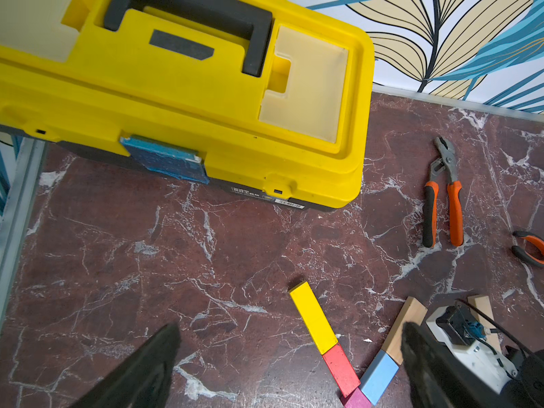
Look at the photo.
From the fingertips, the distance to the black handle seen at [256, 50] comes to 20.7 cm.
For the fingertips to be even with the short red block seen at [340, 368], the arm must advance 12.4 cm.
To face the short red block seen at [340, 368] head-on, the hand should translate 7.2 cm right and 24.8 cm down.
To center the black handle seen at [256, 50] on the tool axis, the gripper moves 2.8 cm left and 10.9 cm up.
